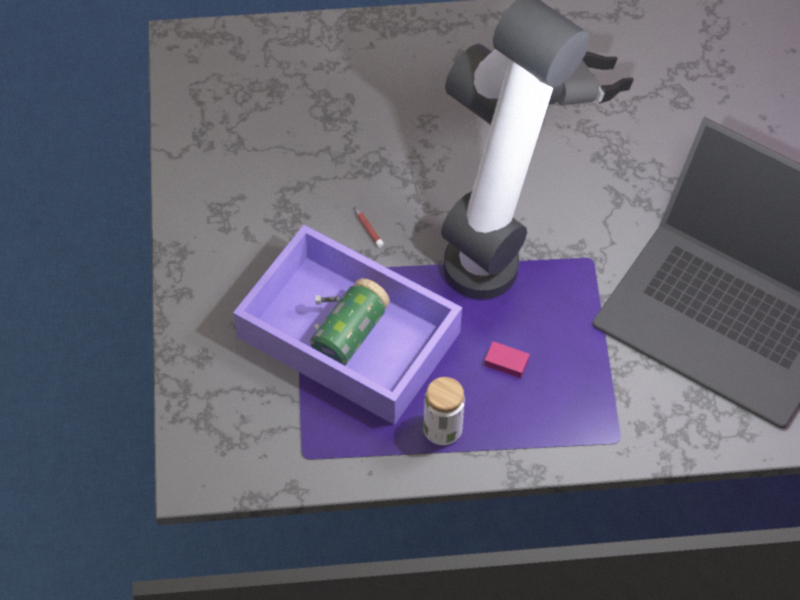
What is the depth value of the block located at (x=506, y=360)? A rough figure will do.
about 2.6 m

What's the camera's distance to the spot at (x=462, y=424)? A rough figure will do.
about 2.6 m

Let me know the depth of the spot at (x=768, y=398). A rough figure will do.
about 2.6 m

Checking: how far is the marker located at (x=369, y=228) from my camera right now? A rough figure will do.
about 2.8 m

